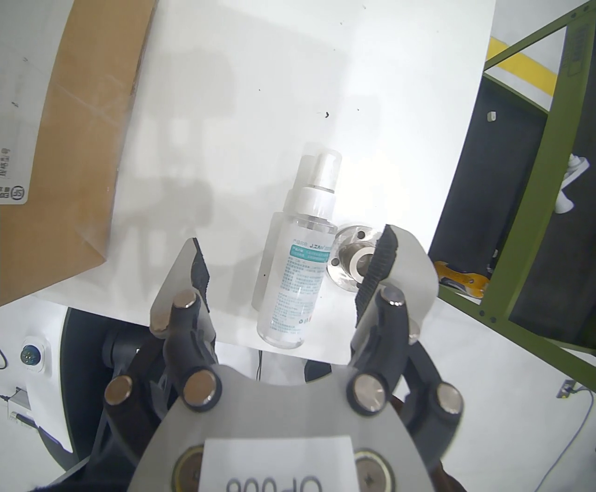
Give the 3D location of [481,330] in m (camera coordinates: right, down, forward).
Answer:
(0.824, 0.383, 0.904)

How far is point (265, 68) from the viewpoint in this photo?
0.161 metres

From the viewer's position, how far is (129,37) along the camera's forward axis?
0.138 metres

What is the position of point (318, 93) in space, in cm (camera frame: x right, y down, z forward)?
(2.2, -11.2, 16.6)

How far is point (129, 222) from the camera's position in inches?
6.98

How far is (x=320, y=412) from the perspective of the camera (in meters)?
0.053

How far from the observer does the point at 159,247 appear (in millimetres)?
181

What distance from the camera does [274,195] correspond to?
0.178 meters

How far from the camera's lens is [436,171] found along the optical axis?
0.179 m

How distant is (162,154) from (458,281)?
760 mm

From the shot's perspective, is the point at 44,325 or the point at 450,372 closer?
the point at 44,325

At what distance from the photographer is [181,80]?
16.1 cm

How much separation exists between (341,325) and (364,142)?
15.6 centimetres

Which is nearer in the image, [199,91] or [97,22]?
[97,22]

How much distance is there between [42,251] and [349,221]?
20.0 centimetres

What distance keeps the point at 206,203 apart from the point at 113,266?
0.094m

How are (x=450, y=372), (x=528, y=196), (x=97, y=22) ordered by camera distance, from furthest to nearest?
(x=450, y=372), (x=528, y=196), (x=97, y=22)
